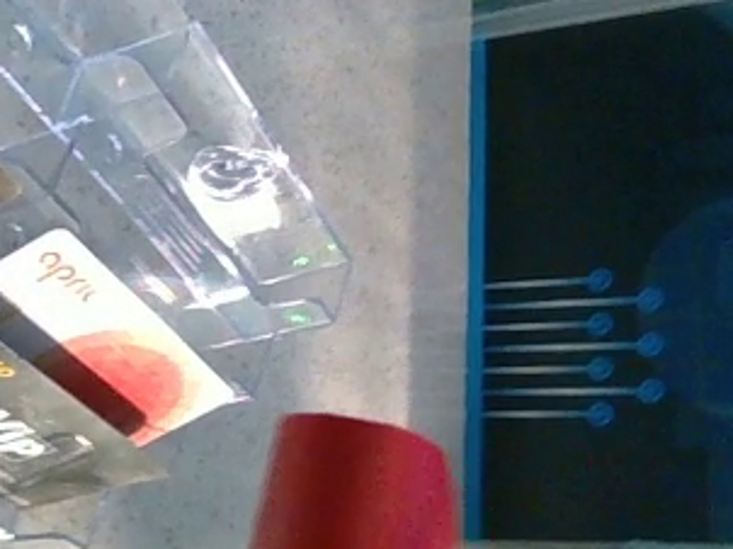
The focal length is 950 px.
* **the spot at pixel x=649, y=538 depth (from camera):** 74 cm
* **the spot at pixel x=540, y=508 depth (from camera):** 77 cm
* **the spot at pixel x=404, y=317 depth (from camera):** 62 cm
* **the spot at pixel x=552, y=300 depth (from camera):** 81 cm
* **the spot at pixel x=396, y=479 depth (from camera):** 9 cm
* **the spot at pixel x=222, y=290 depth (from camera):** 27 cm
